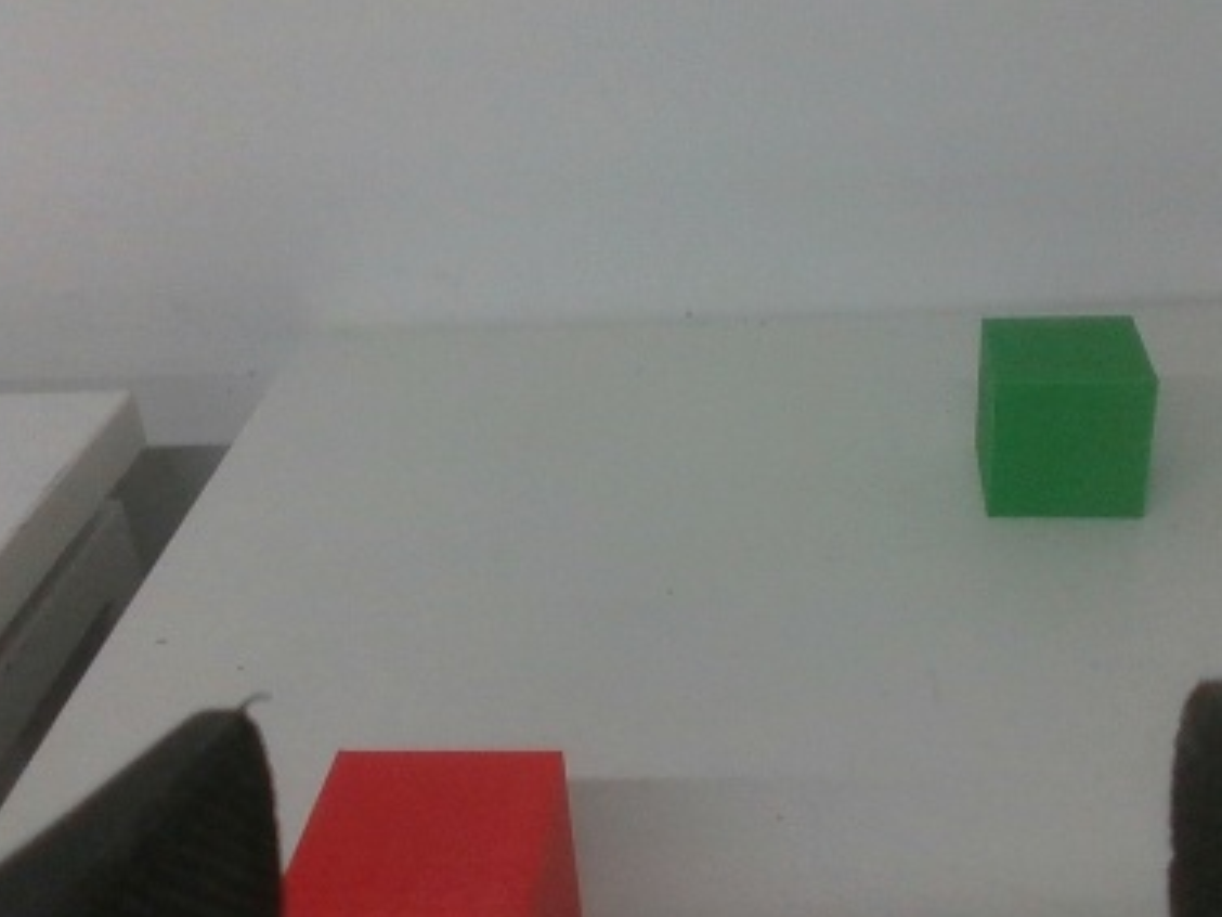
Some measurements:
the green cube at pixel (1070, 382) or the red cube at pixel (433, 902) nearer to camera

red cube

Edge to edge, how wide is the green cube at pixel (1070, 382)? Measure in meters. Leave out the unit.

0.054

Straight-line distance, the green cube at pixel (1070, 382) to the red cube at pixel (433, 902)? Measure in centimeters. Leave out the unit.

27.0

